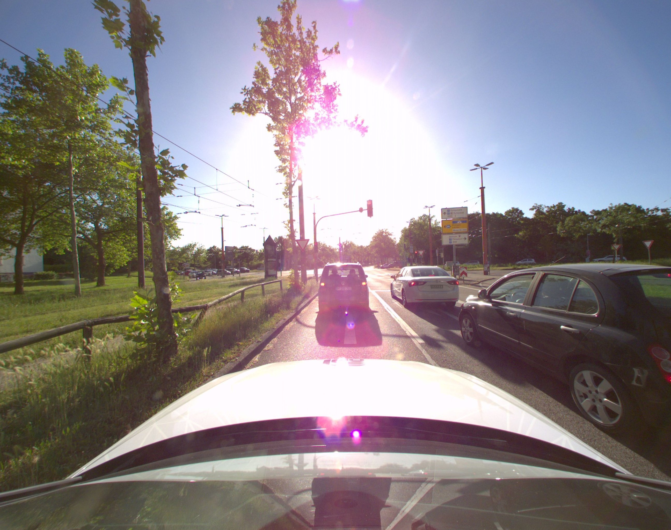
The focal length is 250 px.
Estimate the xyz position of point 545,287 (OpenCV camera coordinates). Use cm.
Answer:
(269, 32, 329)

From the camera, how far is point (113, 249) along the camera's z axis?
2792 centimetres

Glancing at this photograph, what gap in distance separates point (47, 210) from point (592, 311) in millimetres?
35468

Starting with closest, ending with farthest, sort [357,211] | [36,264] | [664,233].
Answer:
1. [357,211]
2. [36,264]
3. [664,233]

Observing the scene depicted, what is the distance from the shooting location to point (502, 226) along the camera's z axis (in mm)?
59366

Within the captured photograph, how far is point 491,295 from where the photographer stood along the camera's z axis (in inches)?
164

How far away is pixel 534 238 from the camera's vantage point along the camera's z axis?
6143 centimetres

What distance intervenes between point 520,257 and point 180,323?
7393 centimetres

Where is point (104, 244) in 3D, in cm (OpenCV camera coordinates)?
(-2683, -208, 2864)

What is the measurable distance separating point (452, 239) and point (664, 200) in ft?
106

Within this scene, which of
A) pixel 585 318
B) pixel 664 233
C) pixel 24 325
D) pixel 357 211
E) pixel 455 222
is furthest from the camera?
pixel 664 233

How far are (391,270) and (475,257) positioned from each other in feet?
102

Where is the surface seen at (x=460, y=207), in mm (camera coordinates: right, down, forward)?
(10565, -4813, 21956)

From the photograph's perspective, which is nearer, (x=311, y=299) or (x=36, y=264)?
(x=311, y=299)

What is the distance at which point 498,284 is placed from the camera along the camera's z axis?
4.16 metres

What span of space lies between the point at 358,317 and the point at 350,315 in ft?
1.27

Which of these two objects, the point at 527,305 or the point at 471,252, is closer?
the point at 527,305

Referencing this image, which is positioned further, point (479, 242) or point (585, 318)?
point (479, 242)

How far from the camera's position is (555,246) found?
58.9 meters

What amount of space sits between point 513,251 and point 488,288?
71202mm

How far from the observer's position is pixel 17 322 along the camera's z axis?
727cm

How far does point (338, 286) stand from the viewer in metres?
8.19

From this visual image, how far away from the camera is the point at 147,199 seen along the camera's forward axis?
3.58 metres
